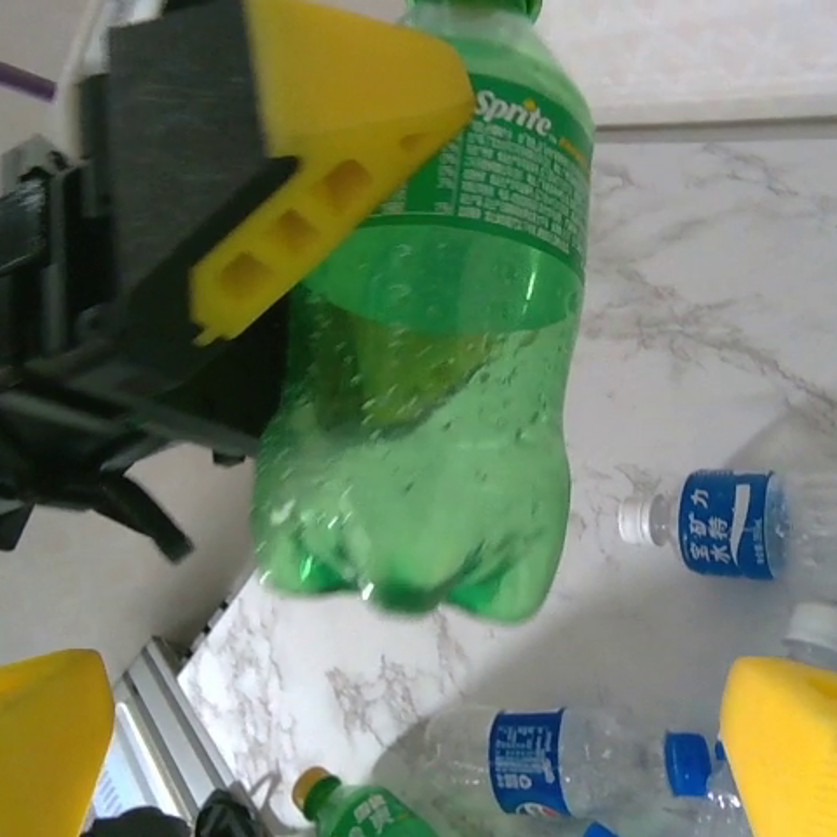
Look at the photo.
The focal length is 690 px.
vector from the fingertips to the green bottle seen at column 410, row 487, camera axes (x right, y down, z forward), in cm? -0.1, -2.5, 2.7
